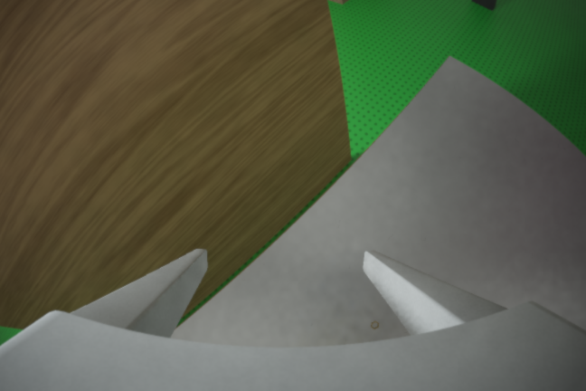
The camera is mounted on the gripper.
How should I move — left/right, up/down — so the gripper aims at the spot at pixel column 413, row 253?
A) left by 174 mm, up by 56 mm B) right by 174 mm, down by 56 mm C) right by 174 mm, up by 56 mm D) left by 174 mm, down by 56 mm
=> B
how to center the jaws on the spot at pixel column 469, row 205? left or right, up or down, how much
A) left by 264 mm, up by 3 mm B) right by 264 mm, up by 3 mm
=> B
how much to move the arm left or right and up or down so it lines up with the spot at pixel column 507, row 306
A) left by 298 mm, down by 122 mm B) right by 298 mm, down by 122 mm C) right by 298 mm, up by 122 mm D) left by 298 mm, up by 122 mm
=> B
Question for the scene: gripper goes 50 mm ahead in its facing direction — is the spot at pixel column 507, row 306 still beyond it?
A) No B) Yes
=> B
